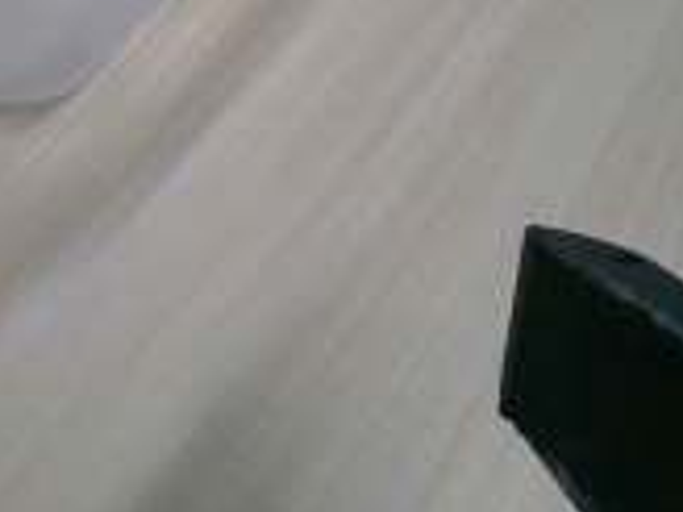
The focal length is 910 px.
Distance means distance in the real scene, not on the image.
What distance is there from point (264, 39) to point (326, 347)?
8.0 centimetres

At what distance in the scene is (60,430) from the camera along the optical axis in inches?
6.20

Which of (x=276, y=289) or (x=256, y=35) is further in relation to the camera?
(x=256, y=35)

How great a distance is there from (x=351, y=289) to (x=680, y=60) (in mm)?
113

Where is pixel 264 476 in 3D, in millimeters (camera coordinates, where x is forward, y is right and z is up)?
(164, -14, -40)

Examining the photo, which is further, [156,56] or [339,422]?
[156,56]

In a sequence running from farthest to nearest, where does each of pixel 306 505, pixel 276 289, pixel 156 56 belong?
pixel 156 56
pixel 276 289
pixel 306 505

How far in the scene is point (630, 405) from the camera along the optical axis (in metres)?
0.09

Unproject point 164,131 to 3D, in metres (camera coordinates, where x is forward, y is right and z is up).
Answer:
(0.196, -0.039, 0.028)

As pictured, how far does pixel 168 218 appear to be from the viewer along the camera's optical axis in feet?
0.61

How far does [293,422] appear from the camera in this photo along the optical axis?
0.17m

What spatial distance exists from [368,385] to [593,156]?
3.24 inches

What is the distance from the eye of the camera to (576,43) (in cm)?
24.1

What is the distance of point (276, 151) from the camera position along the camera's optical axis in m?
0.20

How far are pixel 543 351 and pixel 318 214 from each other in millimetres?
99

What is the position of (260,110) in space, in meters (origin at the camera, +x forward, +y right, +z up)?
(0.205, -0.019, 0.033)

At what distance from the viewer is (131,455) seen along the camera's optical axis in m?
0.16

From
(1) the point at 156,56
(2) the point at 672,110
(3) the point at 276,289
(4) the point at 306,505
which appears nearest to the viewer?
(4) the point at 306,505

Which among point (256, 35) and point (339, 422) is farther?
point (256, 35)

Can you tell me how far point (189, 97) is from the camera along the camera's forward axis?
0.20m

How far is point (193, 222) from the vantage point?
0.19 metres

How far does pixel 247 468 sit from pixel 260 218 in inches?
2.10
